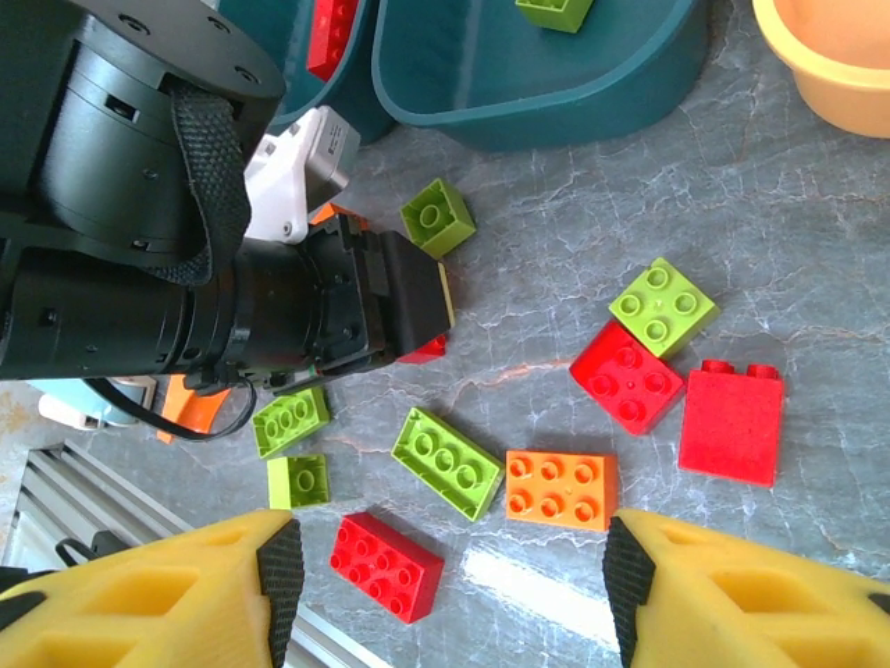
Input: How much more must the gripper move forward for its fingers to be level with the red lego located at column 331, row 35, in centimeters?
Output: 34.5
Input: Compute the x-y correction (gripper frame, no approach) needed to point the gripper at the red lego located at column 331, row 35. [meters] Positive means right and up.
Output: (-0.081, 0.091)
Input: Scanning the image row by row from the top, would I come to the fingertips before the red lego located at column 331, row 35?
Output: no
